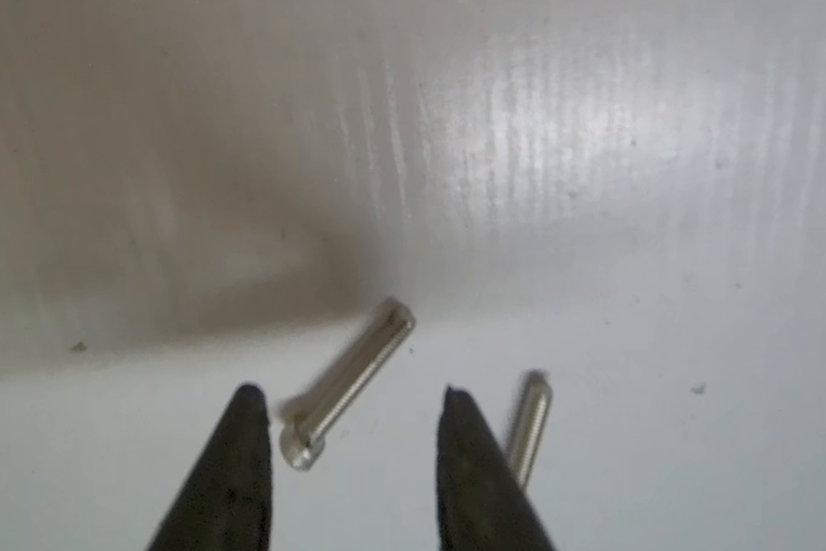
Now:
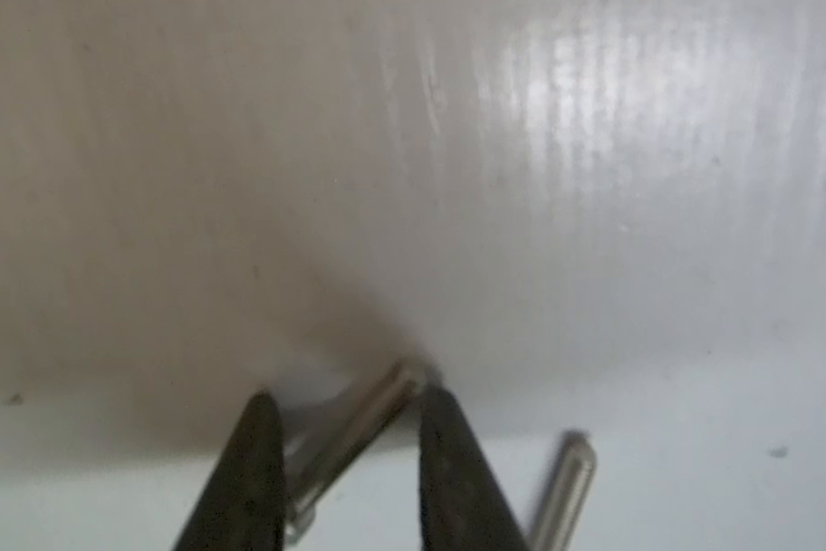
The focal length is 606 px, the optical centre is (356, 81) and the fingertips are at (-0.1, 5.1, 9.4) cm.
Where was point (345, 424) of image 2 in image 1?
[347, 360]
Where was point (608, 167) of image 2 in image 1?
[554, 148]
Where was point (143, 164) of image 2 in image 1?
[198, 142]
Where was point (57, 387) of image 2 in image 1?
[116, 335]
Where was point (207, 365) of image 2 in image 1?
[237, 309]
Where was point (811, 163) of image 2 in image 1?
[705, 146]
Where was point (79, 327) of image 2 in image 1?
[135, 279]
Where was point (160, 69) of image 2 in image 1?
[217, 68]
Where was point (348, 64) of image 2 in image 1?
[359, 67]
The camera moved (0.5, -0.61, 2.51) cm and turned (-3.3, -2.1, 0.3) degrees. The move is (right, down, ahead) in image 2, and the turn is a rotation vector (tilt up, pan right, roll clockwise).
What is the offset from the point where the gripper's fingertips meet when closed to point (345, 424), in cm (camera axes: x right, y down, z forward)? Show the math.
Match in image 1: (347, 360)
Lens distortion: small
Without the rotation = (347, 360) rotated by (3.3, 2.1, -0.3) degrees = (371, 319)
Shift in y = 319 - 424 = -105 px
Pixels from centre = 319 - 81 = 238 px
Depth = (focal length * move down - pixels from centre * move ahead) / shift = (606 * (-0.61) - 238 * 2.51) / (-105) = (-369.66 - 597.38) / (-105) = -967.04 / (-105) = 9.2 cm
Right of the camera ~ -0.2 cm
Down from the camera ~ 4.9 cm
From the fingertips = (right, down, depth) - fingertips = (-0.2, 4.9, 9.2) - (-0.1, 5.1, 9.4) = (-0.1, -0.2, -0.2) cm
Would the fingertips close on that exact spot? yes
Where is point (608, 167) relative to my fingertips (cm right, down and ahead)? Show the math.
Match in image 1: (554, 148)
Lens distortion: small
Without the rotation = (554, 148) rotated by (3.3, 2.1, -0.3) degrees = (578, 112)
Shift in y = 112 - 167 = -55 px
Pixels from centre = 112 - 81 = 31 px
Depth = (focal length * move down - pixels from centre * move ahead) / shift = (606 * (-0.61) - 31 * 2.51) / (-55) = (-369.66 - 77.81) / (-55) = -447.47 / (-55) = 8.1 cm
Right of the camera = (x - centre x) * depth / focal length = (608 - 356) * 8.1 / 606 = 3.4 cm
Down from the camera = (y - centre y) * depth / focal length = (167 - 81) * 8.1 / 606 = 1.1 cm
From the fingertips = (right, down, depth) - fingertips = (3.4, 1.1, 8.1) - (-0.1, 5.1, 9.4) = (3.5, -4.0, -1.3) cm
Would the fingertips close on that exact spot? no
